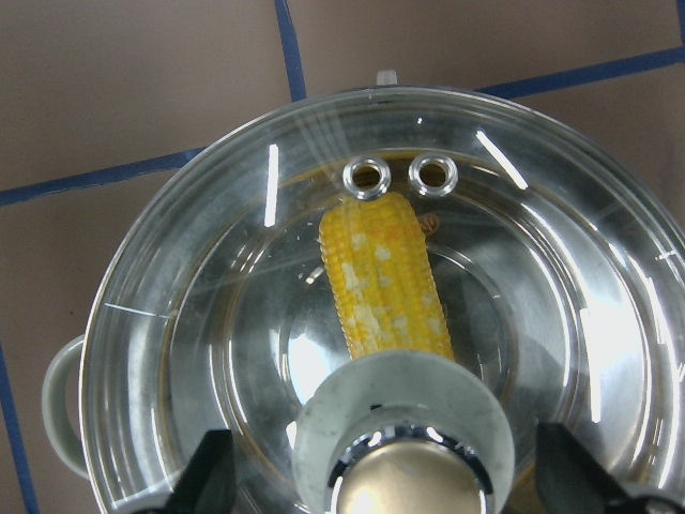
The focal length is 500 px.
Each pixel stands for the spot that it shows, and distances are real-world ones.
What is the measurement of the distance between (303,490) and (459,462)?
0.06 metres

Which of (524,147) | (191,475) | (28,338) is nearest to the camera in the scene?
(191,475)

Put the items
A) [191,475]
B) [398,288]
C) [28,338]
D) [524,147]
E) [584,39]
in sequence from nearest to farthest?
1. [191,475]
2. [524,147]
3. [398,288]
4. [584,39]
5. [28,338]

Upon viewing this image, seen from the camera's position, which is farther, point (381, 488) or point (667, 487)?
point (667, 487)

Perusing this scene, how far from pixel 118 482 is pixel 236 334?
8.4 cm

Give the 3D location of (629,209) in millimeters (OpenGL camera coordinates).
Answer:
(108, 18, -188)

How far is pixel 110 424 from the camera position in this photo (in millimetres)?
200

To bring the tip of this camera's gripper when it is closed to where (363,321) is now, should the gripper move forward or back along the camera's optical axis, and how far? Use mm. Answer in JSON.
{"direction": "forward", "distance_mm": 71}

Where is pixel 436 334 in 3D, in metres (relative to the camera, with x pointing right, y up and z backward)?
(0.043, -0.036, -0.233)

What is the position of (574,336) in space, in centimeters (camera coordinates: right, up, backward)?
(11.5, -4.0, -24.9)

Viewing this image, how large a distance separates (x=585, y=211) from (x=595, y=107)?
0.461ft

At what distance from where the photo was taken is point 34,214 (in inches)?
13.29

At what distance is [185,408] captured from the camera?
0.22 meters

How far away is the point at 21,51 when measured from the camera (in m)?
0.33

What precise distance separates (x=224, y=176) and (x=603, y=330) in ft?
0.59

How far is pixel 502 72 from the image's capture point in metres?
0.31

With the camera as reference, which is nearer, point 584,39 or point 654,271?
point 654,271

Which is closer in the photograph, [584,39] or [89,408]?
[89,408]

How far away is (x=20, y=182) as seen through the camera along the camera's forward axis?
33.7 centimetres

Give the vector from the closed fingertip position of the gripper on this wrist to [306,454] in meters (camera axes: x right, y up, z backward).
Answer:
(-0.024, -0.006, -0.001)

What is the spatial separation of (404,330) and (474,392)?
0.07 metres

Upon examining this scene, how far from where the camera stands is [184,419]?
219 mm

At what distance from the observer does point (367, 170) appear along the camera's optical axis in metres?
0.21

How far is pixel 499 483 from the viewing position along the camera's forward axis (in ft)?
0.51

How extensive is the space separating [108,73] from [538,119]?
278 mm

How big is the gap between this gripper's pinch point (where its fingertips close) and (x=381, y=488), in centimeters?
2.9

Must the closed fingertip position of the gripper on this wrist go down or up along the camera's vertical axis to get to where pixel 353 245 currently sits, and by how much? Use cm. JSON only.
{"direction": "up", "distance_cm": 6.3}
